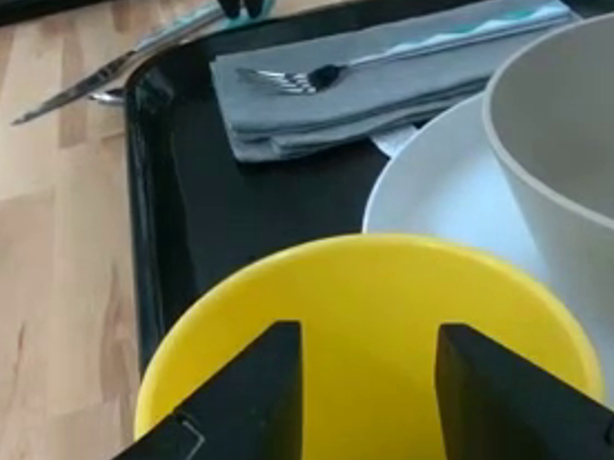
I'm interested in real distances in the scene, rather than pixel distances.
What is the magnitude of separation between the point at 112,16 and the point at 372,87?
30.7cm

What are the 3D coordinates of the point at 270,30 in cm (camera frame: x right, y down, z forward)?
(-2.5, -13.6, 48.8)

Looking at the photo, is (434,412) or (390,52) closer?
(434,412)

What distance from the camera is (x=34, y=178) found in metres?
0.414

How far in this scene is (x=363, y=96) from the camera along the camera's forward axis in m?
0.406

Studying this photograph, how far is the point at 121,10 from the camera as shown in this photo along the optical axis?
2.053ft

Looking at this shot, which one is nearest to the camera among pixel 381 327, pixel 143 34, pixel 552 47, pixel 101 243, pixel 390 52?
pixel 381 327

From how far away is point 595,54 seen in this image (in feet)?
0.963

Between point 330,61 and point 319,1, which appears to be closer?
point 330,61

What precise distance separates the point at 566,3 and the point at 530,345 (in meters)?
0.393

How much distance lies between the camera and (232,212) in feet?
1.155

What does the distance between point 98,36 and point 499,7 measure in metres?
0.316

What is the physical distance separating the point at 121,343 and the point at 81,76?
0.960ft

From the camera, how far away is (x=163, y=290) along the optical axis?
0.297 m

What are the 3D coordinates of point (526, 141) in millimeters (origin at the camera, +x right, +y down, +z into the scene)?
(84, -34, 276)

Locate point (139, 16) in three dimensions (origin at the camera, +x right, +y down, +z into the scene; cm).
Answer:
(-14.1, -18.0, 60.4)

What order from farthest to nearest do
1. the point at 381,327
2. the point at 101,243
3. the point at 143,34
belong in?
the point at 143,34 → the point at 101,243 → the point at 381,327

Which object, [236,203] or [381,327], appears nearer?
[381,327]

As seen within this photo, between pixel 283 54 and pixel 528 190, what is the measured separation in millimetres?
287

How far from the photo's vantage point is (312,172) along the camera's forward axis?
36.8cm

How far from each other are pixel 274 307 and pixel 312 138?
0.688ft

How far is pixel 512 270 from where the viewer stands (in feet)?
0.551

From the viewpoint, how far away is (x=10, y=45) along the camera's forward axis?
59.7 cm
